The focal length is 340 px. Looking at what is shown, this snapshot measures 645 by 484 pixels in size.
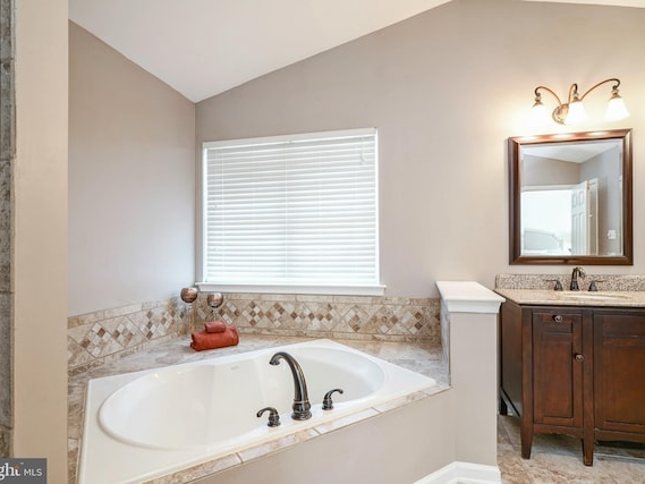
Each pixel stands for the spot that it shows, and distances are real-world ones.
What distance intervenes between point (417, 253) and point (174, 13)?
2.11 meters

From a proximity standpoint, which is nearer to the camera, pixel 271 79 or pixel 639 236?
pixel 639 236

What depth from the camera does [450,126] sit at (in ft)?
7.89

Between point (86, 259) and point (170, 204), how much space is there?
755 mm

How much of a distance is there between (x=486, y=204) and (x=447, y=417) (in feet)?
4.69

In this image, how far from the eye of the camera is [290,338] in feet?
8.46

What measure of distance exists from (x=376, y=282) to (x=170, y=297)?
5.10 ft

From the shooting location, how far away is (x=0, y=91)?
71 centimetres

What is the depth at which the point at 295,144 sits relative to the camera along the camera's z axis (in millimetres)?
2682

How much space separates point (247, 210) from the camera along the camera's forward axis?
9.12 ft

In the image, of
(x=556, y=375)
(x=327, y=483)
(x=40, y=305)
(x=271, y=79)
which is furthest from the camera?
(x=271, y=79)

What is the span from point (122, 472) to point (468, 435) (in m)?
1.53

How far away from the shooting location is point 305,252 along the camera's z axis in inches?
105

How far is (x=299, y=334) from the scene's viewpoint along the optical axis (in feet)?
8.57

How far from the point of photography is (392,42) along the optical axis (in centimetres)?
248

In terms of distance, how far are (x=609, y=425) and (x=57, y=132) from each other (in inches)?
103

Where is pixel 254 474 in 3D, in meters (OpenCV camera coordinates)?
(-0.23, 0.80, 1.18)

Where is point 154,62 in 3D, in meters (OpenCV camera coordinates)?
(-1.11, -1.19, 2.27)

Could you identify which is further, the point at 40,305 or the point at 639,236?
the point at 639,236

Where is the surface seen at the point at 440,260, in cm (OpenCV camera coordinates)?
(85, 13, 242)

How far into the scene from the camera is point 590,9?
7.31ft

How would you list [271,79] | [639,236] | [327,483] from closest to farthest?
[327,483], [639,236], [271,79]
